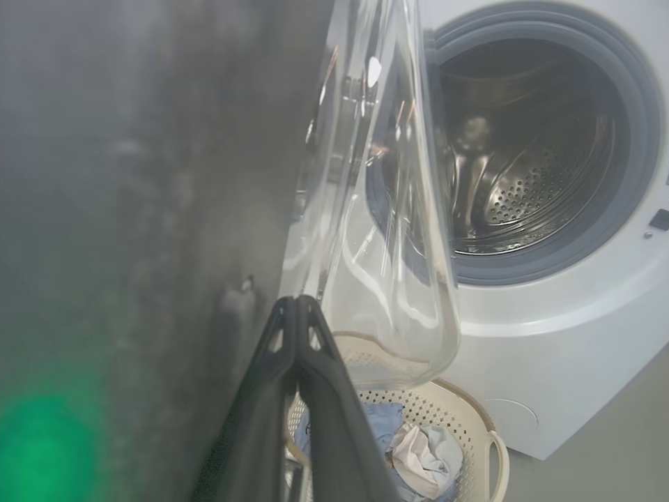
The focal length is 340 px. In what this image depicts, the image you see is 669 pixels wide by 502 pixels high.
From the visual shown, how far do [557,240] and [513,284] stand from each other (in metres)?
0.078

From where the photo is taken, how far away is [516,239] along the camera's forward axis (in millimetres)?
481

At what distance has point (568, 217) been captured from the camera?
0.448 meters

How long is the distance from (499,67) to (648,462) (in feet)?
2.324

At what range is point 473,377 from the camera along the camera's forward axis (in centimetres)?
56.9

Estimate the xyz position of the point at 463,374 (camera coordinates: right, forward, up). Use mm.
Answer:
(206, 573, -199)

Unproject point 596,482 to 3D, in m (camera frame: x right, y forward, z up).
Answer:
(0.418, 0.569, -0.370)

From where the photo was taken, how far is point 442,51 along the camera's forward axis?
0.374m

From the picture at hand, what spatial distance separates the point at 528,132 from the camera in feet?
1.415

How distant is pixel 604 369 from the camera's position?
0.479m

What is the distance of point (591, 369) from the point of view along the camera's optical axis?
487 millimetres

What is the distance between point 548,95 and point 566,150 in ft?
0.234

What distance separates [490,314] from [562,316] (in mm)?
86

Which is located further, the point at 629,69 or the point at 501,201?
the point at 501,201

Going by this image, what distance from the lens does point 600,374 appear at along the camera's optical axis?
48.5 centimetres

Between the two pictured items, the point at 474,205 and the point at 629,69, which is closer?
the point at 629,69

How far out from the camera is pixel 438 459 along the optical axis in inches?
19.90

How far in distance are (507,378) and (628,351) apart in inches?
6.21

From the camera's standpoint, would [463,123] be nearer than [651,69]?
No

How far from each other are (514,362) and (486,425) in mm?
104

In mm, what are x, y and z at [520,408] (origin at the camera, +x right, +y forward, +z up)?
(293, 565, -249)
